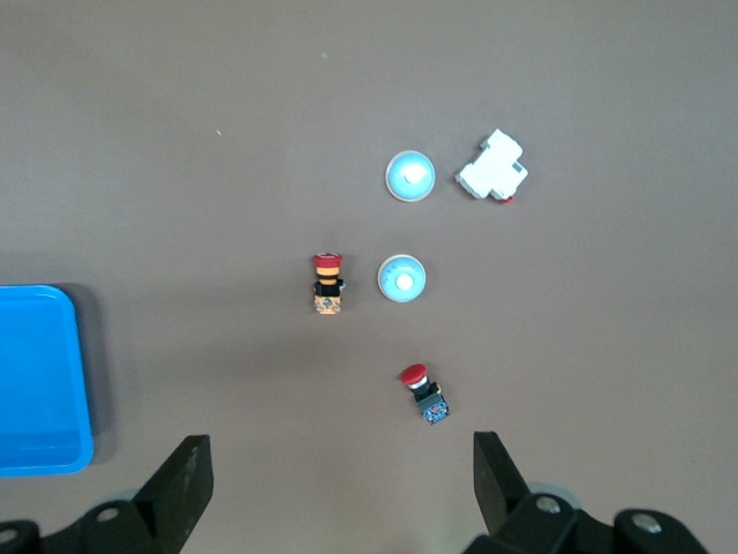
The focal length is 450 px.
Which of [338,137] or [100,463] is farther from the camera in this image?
[100,463]

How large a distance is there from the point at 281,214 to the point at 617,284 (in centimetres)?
47.1

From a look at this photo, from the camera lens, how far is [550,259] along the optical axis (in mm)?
609

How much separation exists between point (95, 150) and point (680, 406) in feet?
2.910

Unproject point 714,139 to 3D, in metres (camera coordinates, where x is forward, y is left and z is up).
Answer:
(0.589, -0.457, 0.186)

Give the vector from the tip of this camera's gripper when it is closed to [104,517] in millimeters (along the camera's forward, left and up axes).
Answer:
(-62, 51, 5)

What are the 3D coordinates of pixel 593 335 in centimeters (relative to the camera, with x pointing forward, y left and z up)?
(62.7, -31.3, -8.0)

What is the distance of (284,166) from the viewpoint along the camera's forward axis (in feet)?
1.912

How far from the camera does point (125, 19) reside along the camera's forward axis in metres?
0.550

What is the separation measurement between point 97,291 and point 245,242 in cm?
21.2

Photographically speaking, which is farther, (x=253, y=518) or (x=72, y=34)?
(x=253, y=518)

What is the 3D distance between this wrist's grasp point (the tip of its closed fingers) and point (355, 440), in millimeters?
508

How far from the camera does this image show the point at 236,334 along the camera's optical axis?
61.3 centimetres

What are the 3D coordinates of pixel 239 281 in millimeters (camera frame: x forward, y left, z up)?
(603, 179, -3)

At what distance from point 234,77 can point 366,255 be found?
0.282 m

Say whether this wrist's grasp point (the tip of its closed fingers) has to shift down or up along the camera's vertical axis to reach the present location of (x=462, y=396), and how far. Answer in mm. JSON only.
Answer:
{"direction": "down", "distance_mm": 108}

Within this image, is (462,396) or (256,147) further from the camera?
(462,396)

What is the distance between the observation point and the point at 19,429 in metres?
0.622

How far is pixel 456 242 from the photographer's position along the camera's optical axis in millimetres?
604

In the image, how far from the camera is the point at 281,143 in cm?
57.8

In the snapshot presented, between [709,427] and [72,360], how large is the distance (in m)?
0.902

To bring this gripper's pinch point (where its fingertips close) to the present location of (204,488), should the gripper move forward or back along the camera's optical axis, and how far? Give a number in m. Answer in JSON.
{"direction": "back", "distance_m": 0.019}

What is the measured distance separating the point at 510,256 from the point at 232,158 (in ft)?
1.287

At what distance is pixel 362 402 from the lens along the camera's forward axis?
633 millimetres

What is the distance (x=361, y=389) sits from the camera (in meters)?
0.630
